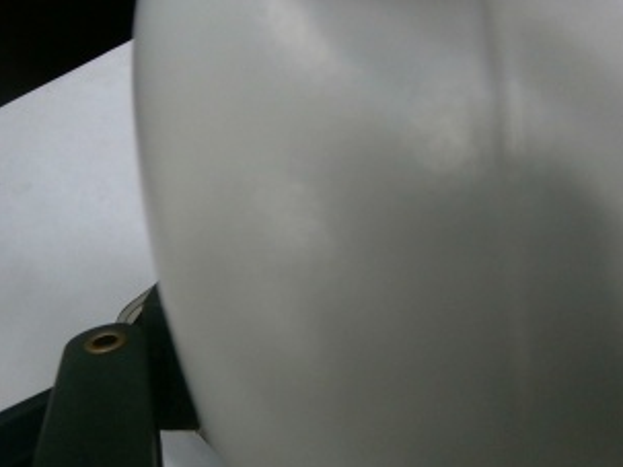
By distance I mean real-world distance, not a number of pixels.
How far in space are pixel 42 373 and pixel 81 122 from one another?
0.623 feet

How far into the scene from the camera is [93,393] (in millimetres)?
61

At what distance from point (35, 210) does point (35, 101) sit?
11.2 cm

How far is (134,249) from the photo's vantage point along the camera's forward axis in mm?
269

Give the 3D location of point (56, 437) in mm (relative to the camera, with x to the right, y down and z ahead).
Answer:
(-31, 24, 53)

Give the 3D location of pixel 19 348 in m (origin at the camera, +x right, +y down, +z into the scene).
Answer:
(-0.153, 0.060, 0.233)

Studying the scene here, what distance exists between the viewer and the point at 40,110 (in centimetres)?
33.9

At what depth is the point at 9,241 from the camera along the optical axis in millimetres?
271

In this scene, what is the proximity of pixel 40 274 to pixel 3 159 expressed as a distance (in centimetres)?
10.8

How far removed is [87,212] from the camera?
0.932ft

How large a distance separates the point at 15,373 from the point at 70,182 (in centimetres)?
12.9

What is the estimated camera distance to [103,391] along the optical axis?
6.2 cm

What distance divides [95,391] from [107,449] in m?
0.012

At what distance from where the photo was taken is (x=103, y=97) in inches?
13.70

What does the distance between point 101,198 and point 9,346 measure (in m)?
0.103

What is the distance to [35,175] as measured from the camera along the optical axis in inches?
11.87

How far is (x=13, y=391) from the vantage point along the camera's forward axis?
0.221 meters

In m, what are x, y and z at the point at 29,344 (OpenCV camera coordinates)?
(-0.148, 0.058, 0.235)
